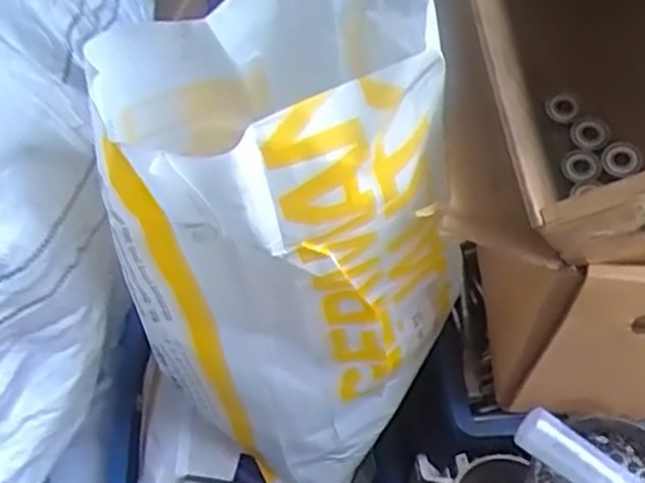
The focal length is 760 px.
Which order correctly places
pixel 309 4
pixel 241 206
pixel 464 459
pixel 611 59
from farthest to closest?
1. pixel 611 59
2. pixel 464 459
3. pixel 309 4
4. pixel 241 206

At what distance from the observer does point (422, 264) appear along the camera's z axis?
23.56 inches

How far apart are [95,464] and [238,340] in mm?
315

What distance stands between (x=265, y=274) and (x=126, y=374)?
40.1 cm

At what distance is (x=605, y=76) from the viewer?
0.733 meters

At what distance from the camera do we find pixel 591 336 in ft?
1.844

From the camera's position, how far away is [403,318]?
616 millimetres

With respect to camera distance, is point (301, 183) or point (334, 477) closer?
point (301, 183)

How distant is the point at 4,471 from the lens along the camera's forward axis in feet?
1.722

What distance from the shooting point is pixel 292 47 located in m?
0.609

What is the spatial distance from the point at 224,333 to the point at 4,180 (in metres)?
0.202

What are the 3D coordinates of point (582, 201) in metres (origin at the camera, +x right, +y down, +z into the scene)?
(0.150, -0.023, 0.441)

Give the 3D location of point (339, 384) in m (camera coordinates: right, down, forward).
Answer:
(0.014, 0.120, 0.635)

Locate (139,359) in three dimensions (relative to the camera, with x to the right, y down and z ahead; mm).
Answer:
(-210, 135, 869)

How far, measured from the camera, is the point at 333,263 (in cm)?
52.3

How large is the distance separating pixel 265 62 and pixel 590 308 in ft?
1.034

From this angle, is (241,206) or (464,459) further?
(464,459)

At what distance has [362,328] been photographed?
58.8 centimetres

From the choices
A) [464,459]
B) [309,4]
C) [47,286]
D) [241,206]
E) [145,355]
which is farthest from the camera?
[145,355]

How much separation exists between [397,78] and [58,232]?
251 mm

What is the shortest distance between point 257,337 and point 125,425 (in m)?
0.315

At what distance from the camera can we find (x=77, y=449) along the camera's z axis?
83.1 centimetres

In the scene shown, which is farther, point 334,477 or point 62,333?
point 334,477
